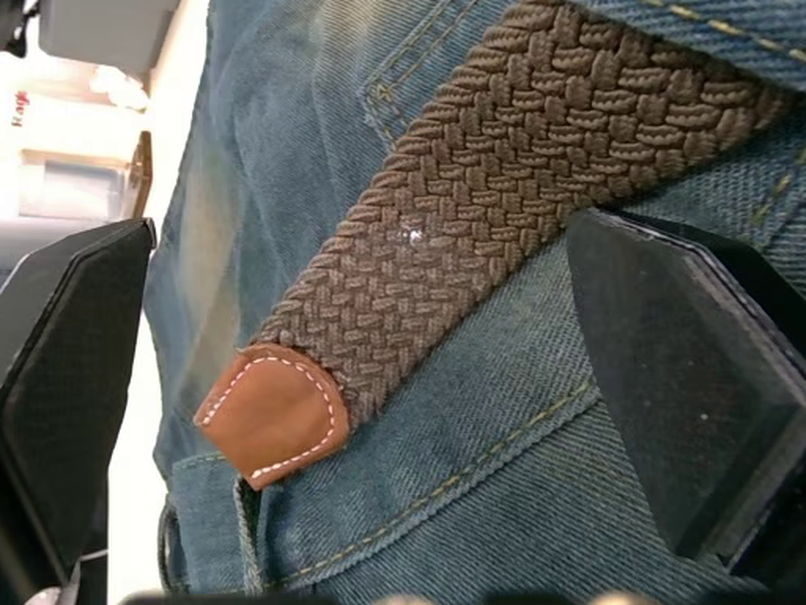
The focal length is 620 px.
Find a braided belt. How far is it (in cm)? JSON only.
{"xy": [575, 111], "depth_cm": 9.0}
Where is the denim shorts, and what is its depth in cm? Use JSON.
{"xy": [491, 481], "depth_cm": 11.0}
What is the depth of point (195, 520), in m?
0.20
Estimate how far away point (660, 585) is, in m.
0.08
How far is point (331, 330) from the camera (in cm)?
12.6
